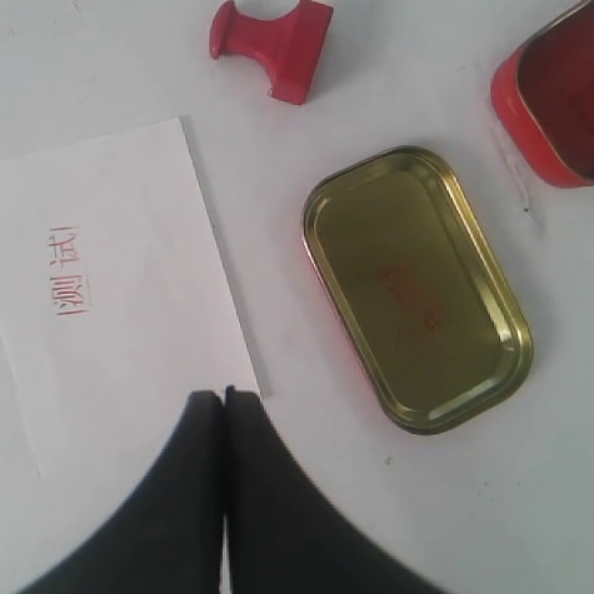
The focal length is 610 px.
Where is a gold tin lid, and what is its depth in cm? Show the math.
Position in the image: (425, 305)
Opposite edges: (358, 165), (478, 412)
Apparent size = sqrt((478 - 358)^2 + (412 - 165)^2) = 275 px
Physical size ≈ 13.5 cm
Distance = focal length * physical size / apparent size = 610 * 13.5 / 275 = 29.9 cm
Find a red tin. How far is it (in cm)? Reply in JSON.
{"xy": [554, 93], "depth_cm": 32.0}
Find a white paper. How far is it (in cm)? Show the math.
Position in the image: (98, 255)
Opposite edges: (3, 334), (224, 272)
Apparent size = sqrt((224 - 3)^2 + (334 - 272)^2) = 230 px
Physical size ≈ 10.5 cm
Distance = focal length * physical size / apparent size = 610 * 10.5 / 230 = 27.8 cm
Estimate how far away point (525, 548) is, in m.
0.306
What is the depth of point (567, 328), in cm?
32.0
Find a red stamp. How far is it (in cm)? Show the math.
Position in the image: (68, 278)
Opposite edges: (61, 228), (72, 315)
Apparent size = sqrt((72 - 61)^2 + (315 - 228)^2) = 88 px
Physical size ≈ 4.0 cm
Distance = focal length * physical size / apparent size = 610 * 4.0 / 88 = 27.7 cm
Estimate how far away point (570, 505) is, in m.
0.312
